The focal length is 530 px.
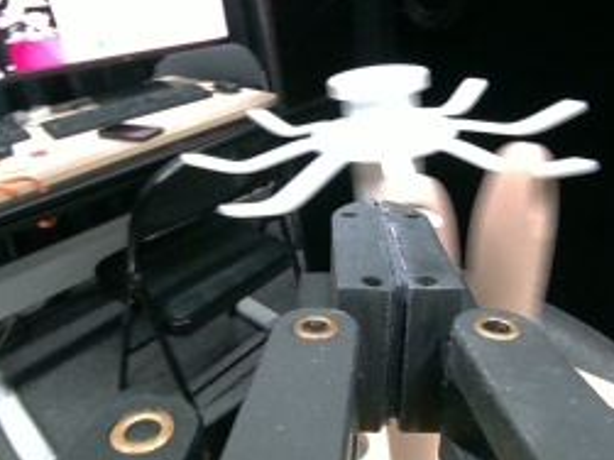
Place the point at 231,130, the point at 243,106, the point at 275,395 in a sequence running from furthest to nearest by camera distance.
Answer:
the point at 243,106, the point at 231,130, the point at 275,395

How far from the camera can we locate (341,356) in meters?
0.067

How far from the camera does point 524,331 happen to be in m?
0.073

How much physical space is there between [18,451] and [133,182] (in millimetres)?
833

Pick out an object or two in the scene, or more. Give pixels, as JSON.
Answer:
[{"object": "hooks", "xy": [397, 126]}]

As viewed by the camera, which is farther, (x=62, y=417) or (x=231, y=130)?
(x=62, y=417)

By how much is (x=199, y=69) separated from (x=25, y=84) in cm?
52.8

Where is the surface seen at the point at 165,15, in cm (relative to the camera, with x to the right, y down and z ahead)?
(-41.6, -63.3, 161.6)

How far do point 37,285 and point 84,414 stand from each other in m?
0.397

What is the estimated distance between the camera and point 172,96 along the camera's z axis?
1.560 m

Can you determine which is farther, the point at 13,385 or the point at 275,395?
the point at 13,385

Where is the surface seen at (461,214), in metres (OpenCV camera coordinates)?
(0.465, -0.048, 1.572)

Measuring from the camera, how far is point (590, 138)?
3.938ft

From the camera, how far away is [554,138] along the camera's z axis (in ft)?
4.161

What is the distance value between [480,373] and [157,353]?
174.5 cm

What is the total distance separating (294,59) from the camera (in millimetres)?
1552

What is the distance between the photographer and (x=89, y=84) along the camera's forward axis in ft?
5.692

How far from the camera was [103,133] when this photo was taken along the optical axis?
4.268ft
